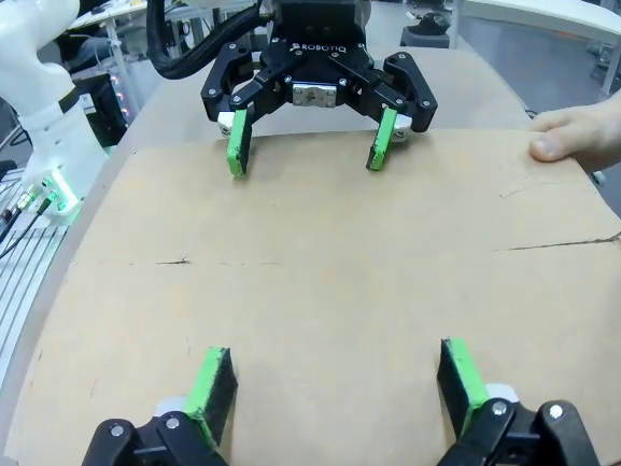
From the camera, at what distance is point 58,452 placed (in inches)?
5.23

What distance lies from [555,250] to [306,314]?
141mm

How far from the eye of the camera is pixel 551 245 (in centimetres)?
19.0

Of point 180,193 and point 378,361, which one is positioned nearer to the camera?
point 378,361

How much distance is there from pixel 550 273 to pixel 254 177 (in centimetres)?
18.7

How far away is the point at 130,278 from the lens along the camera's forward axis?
0.206m

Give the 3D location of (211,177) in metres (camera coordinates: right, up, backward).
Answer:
(-0.067, 0.038, -0.259)

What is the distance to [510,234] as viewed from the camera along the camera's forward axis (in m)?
0.199

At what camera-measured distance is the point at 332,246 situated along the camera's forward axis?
20.4 centimetres

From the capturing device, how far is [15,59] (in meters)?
0.435

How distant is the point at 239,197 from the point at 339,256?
0.263 feet

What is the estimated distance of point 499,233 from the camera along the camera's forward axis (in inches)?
7.91

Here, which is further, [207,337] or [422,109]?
[422,109]

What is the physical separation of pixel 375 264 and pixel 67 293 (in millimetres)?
178

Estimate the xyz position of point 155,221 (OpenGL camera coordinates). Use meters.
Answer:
(-0.098, 0.008, -0.236)

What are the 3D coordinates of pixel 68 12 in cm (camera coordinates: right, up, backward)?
(-41.4, 38.1, -50.5)

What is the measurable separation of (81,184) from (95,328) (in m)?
0.573

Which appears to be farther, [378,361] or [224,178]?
[224,178]

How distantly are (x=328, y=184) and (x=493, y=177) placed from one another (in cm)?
11.6

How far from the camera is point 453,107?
48.1 cm

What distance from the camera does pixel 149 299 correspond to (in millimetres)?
194
